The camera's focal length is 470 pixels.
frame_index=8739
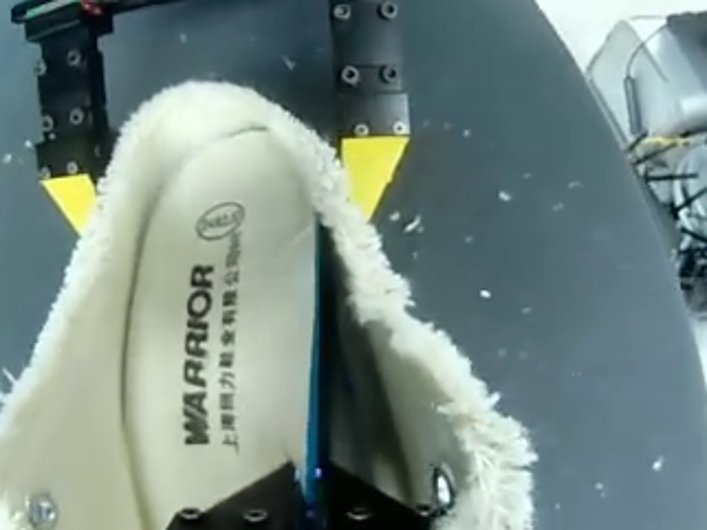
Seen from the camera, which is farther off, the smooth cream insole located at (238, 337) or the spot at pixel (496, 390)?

The spot at pixel (496, 390).

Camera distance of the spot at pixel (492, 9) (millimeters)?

Approx. 186 mm.

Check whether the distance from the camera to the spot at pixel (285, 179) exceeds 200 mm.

Nope.

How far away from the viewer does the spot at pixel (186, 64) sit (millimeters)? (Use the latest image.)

Approx. 184 mm.

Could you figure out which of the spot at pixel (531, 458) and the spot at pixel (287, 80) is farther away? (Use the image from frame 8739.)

The spot at pixel (287, 80).

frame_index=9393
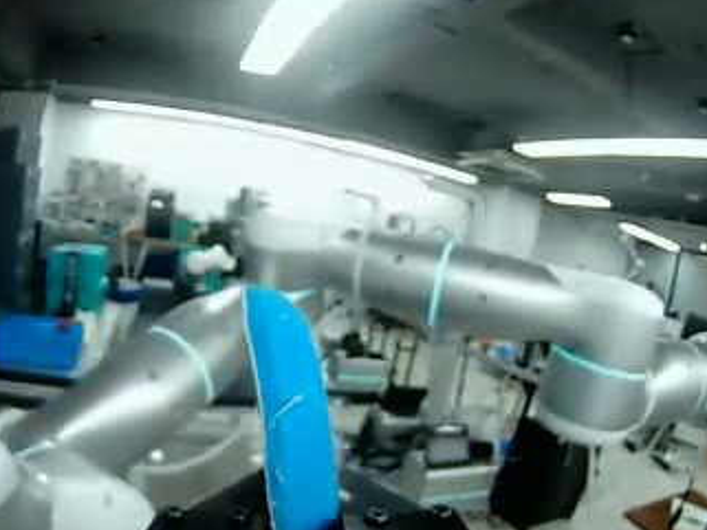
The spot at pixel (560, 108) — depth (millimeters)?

Approx. 4880 mm.

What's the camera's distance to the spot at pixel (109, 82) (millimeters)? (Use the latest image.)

Approx. 4898 mm.

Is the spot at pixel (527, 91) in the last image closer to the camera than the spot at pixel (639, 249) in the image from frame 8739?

Nope.

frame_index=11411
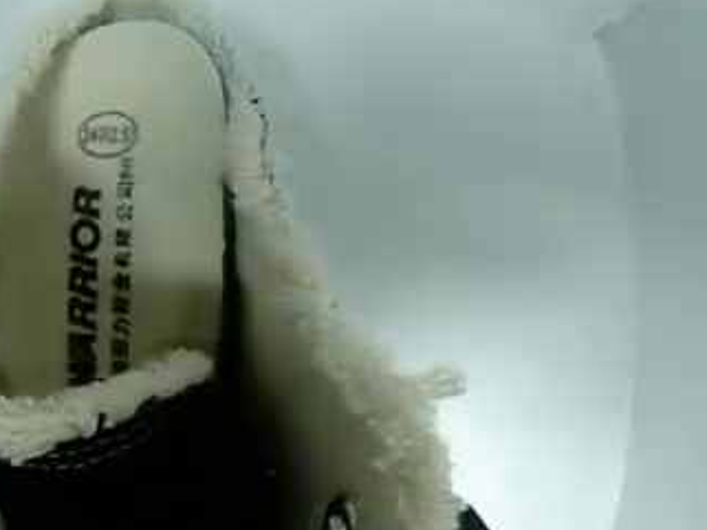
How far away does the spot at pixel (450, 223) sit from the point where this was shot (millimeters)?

Approx. 162 mm.

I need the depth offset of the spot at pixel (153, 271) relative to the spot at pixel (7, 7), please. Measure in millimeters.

Approx. -23 mm.

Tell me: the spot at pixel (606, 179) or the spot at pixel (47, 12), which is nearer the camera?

The spot at pixel (47, 12).

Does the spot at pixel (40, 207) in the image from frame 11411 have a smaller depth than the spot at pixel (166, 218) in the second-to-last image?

Yep.

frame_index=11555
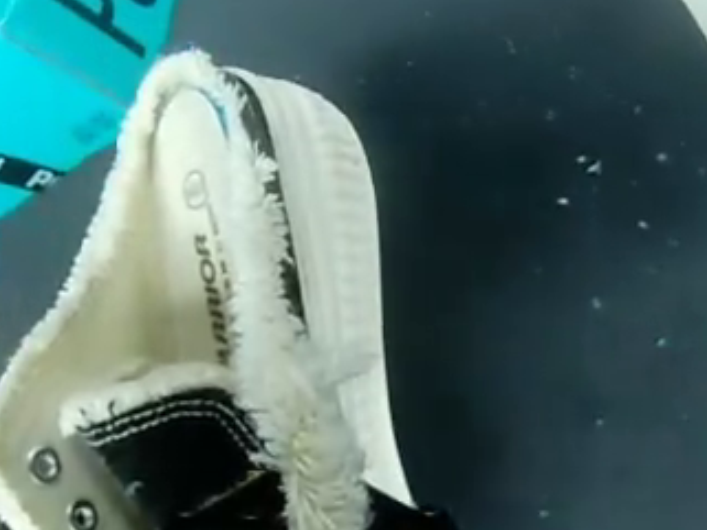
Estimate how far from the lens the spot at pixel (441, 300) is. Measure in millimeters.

Approx. 215 mm.

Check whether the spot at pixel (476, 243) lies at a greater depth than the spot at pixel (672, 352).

Yep.

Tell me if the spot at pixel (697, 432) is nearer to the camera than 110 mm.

Nope.

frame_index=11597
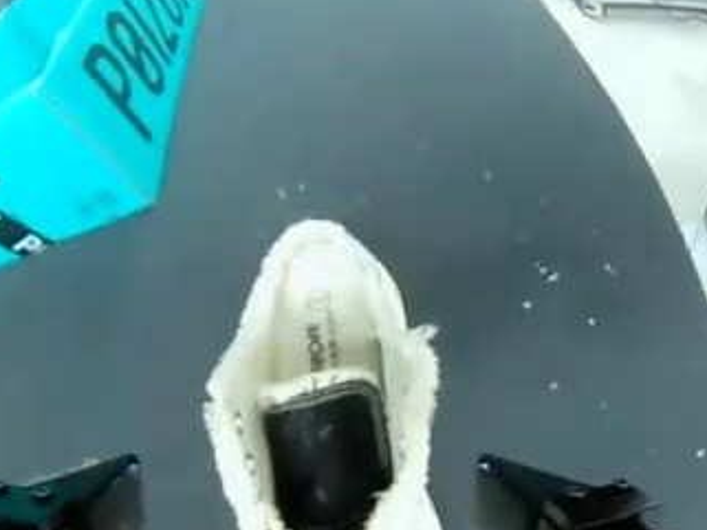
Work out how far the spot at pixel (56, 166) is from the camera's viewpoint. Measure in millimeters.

Approx. 304 mm.

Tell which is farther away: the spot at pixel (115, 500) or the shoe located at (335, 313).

The shoe located at (335, 313).

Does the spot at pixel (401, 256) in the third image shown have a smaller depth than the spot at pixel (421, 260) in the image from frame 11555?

Yep.

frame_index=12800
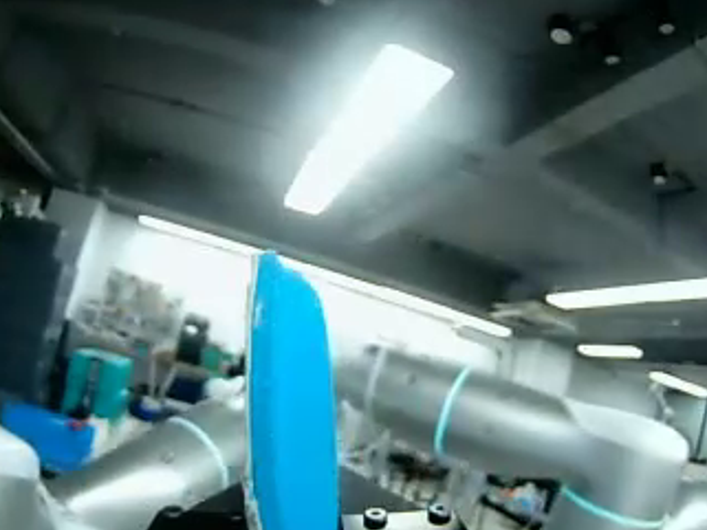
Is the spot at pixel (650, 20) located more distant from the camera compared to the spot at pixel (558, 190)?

Nope.

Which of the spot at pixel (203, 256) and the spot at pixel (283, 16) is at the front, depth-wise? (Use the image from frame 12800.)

The spot at pixel (283, 16).

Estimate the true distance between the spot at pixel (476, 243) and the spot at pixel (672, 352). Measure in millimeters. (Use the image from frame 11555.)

Approx. 106 mm.

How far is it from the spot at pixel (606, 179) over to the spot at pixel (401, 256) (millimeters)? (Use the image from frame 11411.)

Approx. 112 mm.

